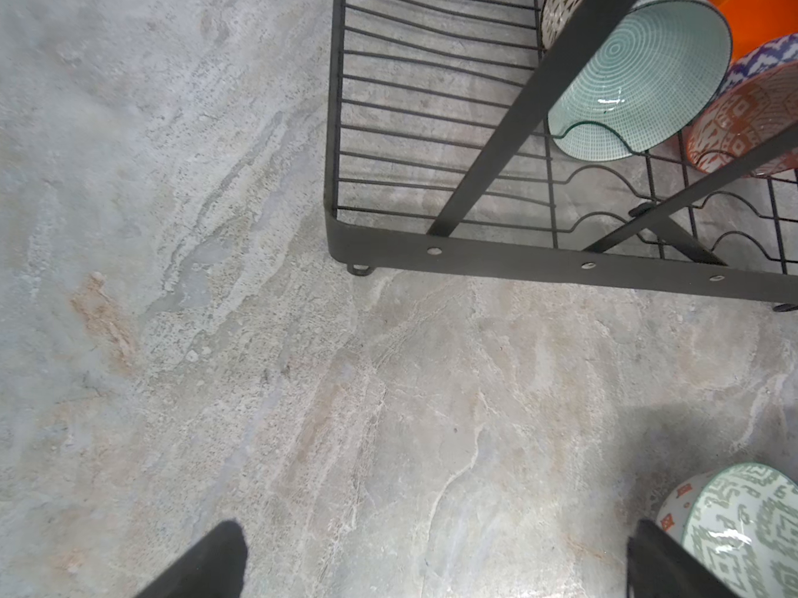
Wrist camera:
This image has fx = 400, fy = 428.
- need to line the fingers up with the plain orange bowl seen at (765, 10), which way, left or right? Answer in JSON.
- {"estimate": "right"}
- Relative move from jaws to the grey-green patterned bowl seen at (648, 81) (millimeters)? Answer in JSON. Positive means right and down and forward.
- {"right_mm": 156, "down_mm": -100, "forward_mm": 261}
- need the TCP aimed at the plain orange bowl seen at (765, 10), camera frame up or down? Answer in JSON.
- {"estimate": "up"}
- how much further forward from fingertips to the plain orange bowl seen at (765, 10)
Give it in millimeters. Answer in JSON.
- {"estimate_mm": 311}
